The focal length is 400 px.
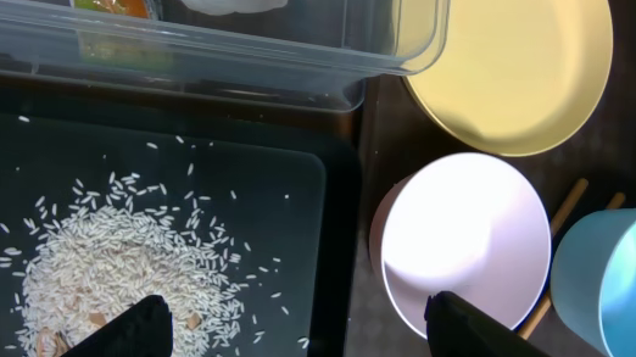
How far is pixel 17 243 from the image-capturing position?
0.709 ft

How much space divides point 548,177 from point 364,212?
16.1 cm

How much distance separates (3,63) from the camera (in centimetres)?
21.1

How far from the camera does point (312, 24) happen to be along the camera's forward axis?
269 mm

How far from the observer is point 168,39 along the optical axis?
0.149 meters

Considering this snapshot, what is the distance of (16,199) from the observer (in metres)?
0.216

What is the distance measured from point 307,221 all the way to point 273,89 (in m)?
0.089

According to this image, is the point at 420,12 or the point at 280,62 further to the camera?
the point at 420,12

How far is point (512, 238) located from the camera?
280 millimetres

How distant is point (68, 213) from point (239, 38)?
15.5 cm

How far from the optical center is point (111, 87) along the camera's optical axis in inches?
8.94

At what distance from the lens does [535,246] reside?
0.270 meters

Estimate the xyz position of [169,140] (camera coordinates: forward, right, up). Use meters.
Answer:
(0.241, -0.092, 0.023)

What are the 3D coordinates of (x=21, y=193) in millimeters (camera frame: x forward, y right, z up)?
(217, -171, -8)

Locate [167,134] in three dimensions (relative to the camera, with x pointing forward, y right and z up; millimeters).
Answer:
(241, -94, 27)

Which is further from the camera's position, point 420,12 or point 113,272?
point 113,272

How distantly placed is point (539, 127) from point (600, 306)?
5.23 inches

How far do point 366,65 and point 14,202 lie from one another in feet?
0.688

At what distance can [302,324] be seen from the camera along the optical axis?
0.266 m

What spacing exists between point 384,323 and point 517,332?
11.4 cm

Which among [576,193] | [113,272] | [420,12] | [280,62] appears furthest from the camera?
[576,193]

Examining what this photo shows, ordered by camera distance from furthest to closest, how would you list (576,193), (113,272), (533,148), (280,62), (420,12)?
(576,193) → (533,148) → (113,272) → (420,12) → (280,62)

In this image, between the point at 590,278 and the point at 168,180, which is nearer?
the point at 168,180
